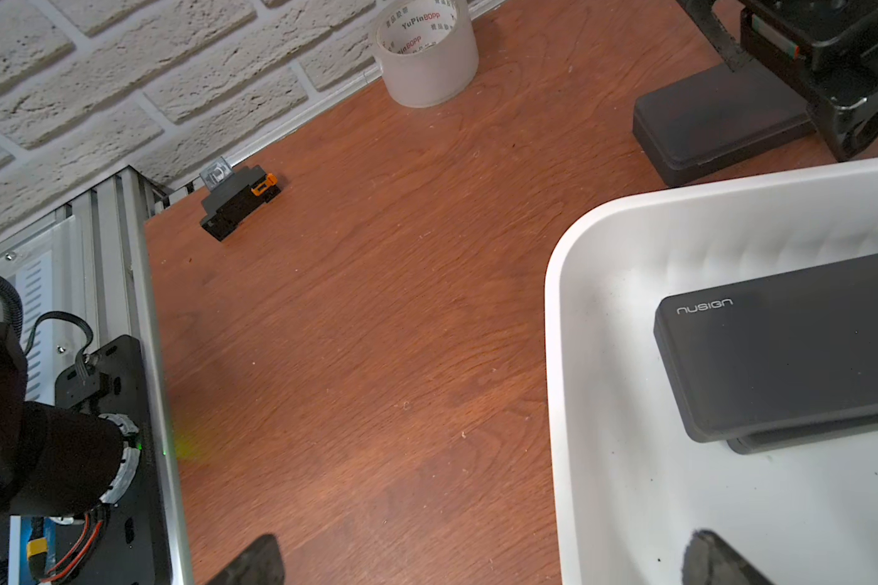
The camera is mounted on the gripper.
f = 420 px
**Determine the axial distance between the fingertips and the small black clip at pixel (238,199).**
12.8 in.

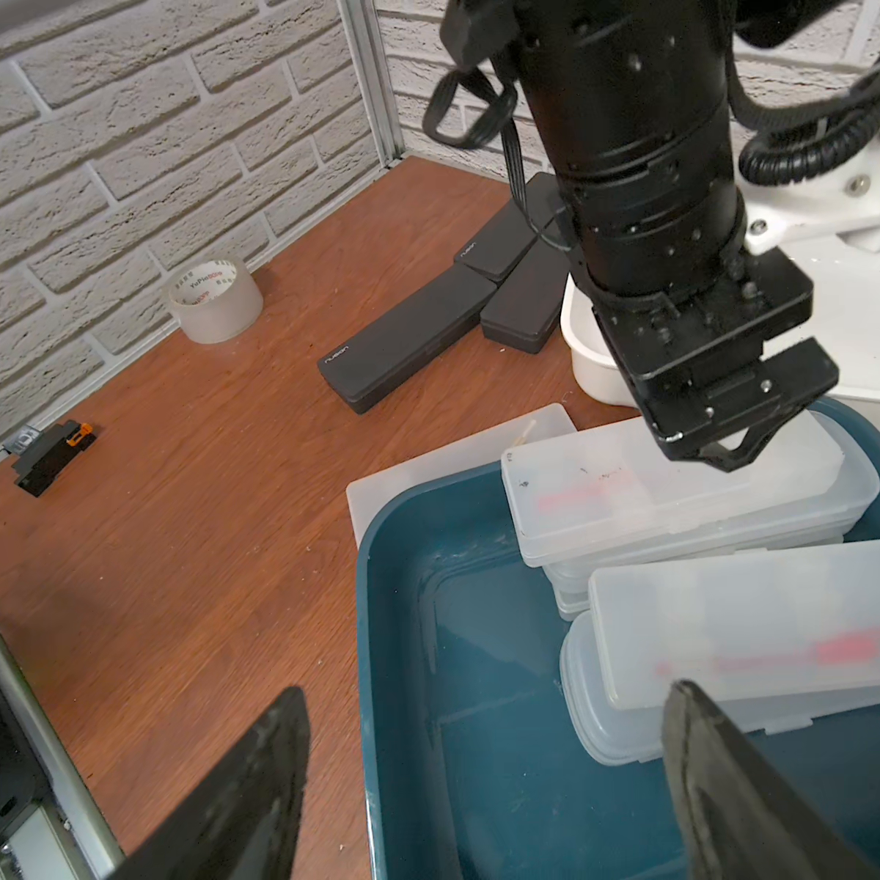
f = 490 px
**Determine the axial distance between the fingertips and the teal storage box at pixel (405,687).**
5.9 in.

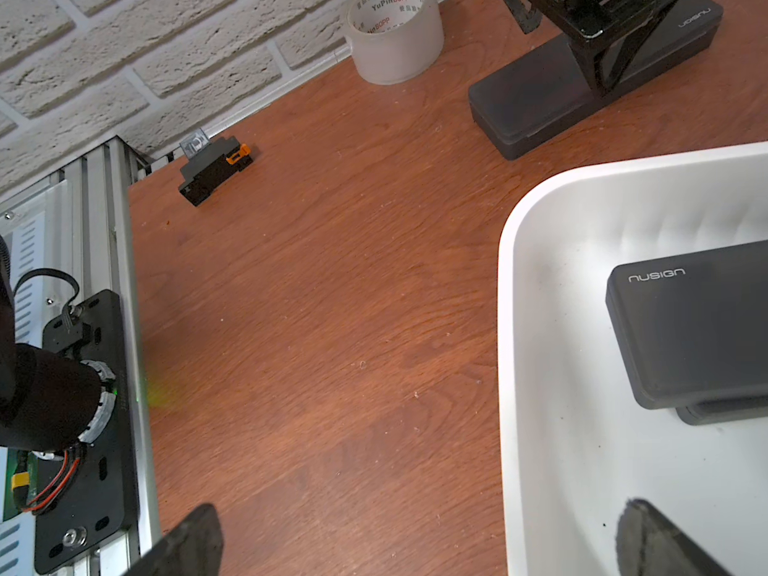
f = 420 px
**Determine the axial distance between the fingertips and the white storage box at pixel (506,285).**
5.2 in.

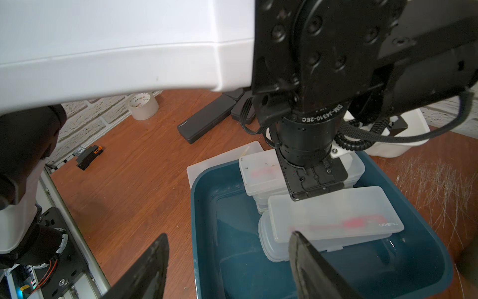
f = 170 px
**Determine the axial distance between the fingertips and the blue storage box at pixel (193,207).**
6.5 in.

